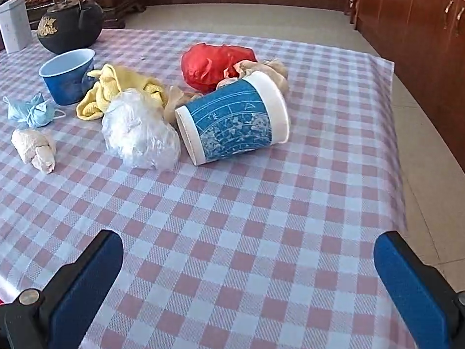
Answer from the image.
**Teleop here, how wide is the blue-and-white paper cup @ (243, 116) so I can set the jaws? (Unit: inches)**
Probably around 2.4 in.

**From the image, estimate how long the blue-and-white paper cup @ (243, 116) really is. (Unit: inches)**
Roughly 3.6 in at its longest.

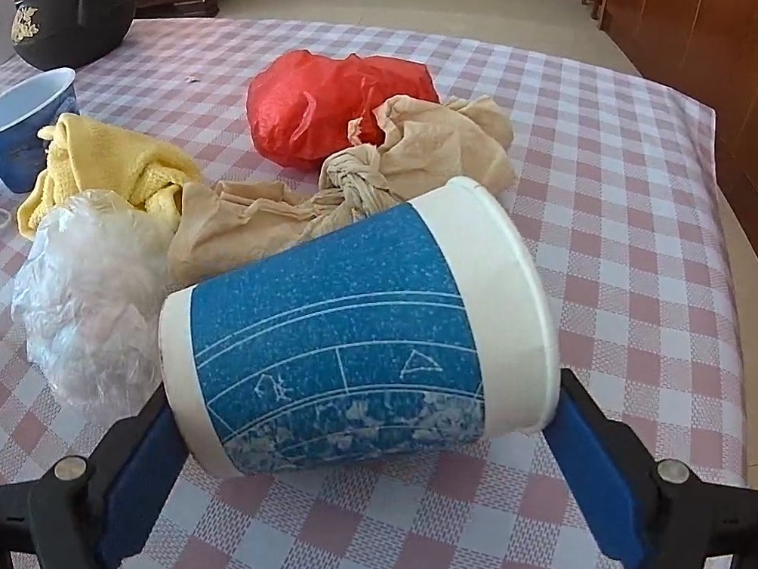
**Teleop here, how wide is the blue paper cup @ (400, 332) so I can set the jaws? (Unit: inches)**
Probably around 2.1 in.

